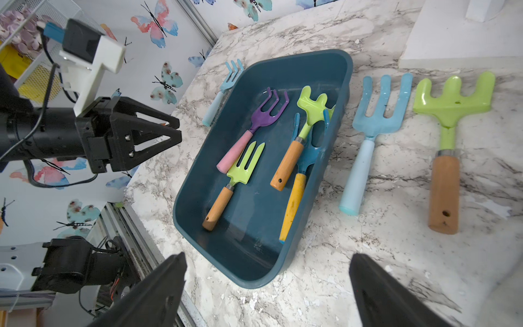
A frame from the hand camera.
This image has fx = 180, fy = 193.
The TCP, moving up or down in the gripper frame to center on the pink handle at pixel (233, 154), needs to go 2.6 inches down.
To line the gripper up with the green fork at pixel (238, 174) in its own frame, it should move 2.0 inches left and 3.9 inches down.
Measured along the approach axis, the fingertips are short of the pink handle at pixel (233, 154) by 10.9 inches.
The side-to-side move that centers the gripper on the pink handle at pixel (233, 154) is 2.5 inches left.
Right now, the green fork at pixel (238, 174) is 11.1 inches from the gripper tips.
